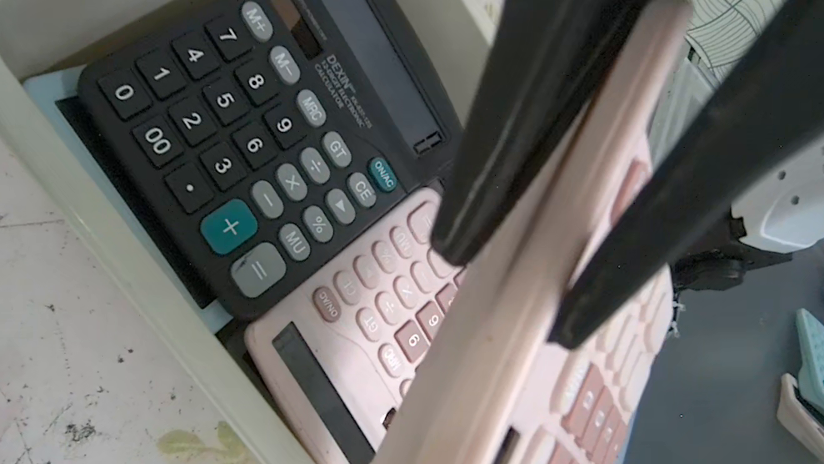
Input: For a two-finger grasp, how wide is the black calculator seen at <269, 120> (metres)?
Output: It's about 0.154m across.
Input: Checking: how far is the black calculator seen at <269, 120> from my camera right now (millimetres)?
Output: Approximately 255mm.
